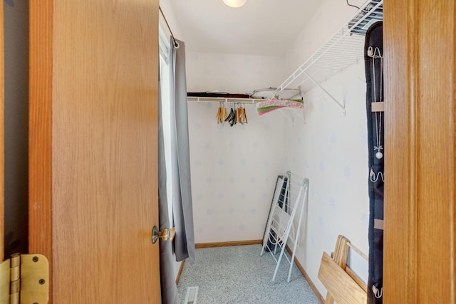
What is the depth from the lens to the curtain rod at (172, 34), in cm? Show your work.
Edge pixels: (159, 5), (177, 48)
Physical span parallel to the image plane ≈ 37.4 cm
Span in pixels = sqrt((177 - 159)^2 + (48 - 5)^2) = 47 px
Focal length ≈ 180 px
Distance from the camera = focal length * physical span / span in pixels = 180 * 37.4 / 47 = 143.2 cm
